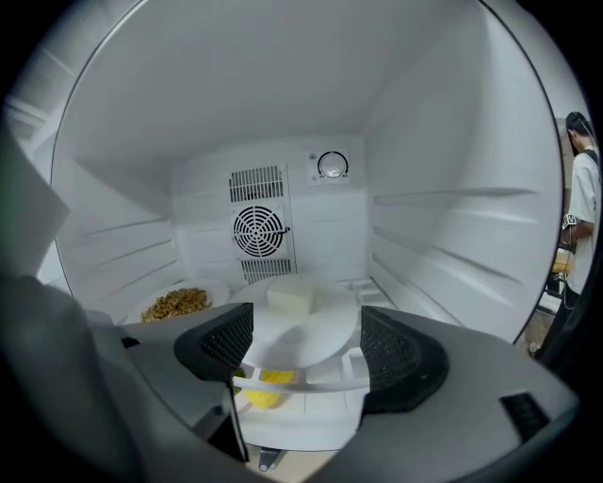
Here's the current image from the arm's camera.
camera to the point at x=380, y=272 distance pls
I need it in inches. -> About 7.1 in.
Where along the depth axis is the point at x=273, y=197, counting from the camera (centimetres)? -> About 20.9 cm.
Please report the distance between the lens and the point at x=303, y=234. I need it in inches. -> About 8.7 in.
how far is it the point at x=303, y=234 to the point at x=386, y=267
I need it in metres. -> About 0.127 m.
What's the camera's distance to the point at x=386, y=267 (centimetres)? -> About 16.2 cm.
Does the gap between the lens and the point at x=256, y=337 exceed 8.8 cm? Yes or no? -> Yes.
